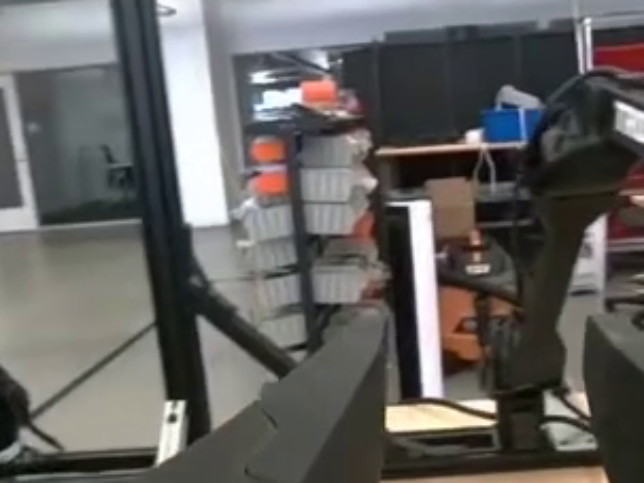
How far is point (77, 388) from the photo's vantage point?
3.489m

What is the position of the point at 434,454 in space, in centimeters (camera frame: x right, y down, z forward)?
(12.3, 22.8, 73.7)

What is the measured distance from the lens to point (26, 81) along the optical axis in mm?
5501

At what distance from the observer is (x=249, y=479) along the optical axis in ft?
0.197

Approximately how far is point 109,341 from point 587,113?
3.740 metres

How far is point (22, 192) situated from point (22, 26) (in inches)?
48.34

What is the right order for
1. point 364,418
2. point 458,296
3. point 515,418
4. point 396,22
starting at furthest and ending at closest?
1. point 396,22
2. point 458,296
3. point 515,418
4. point 364,418

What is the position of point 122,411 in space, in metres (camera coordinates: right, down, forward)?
(-0.853, 0.741, 3.172)

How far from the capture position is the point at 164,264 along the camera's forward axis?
0.723 m

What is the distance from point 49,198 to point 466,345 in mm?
3841

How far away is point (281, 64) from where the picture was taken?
16.950 feet

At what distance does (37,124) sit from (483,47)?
340.8 centimetres

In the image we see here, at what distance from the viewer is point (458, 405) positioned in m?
0.852

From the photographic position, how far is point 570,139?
471 mm

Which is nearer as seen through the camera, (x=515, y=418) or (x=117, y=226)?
(x=515, y=418)

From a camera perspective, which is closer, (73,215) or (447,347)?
(447,347)

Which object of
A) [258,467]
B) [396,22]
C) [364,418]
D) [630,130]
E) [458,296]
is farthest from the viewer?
[396,22]

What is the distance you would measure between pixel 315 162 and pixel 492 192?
1388 mm

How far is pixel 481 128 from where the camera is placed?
13.396ft

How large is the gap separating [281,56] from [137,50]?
4643 mm

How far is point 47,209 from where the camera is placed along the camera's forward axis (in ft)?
18.426

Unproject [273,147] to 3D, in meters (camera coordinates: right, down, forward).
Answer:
(-0.179, -0.366, 2.748)

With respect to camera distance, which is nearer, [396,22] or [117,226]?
[396,22]
